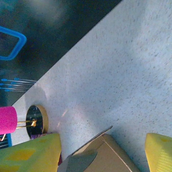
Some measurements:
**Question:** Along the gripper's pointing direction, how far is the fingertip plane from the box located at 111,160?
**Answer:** 17.6 cm

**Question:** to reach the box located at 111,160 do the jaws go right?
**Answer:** yes

